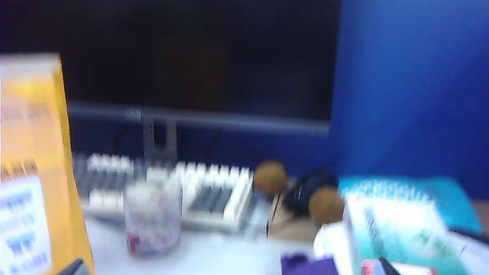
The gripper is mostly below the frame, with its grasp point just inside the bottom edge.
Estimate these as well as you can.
- The bag located at <33, 186> right of the gripper? Format: JSON
- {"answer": false}
- Along the gripper's forward direction, how far do the fingertips have left to the bag located at <33, 186>? Answer in centimetres. Format: JSON
- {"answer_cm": 15.4}
